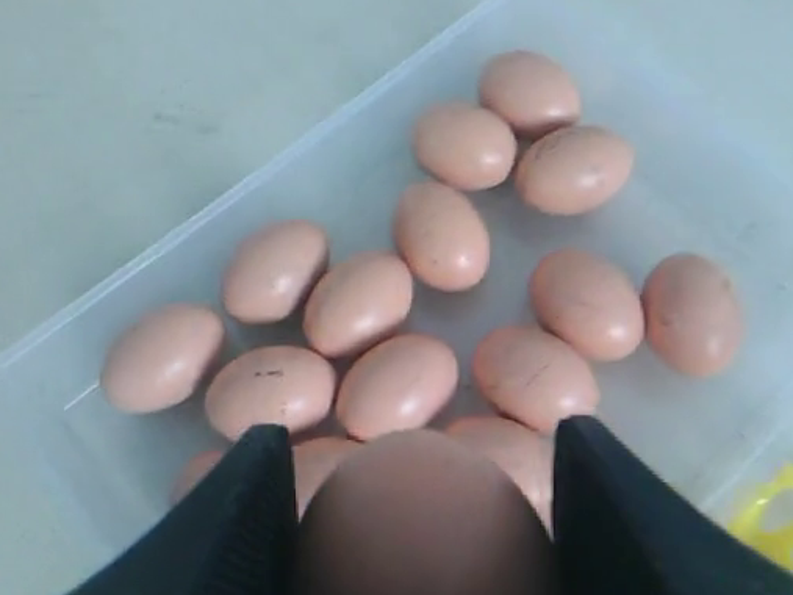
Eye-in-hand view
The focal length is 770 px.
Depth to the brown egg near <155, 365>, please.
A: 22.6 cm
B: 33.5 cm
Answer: B
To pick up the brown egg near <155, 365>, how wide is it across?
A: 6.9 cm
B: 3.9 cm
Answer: B
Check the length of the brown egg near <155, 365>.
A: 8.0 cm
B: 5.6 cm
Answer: B
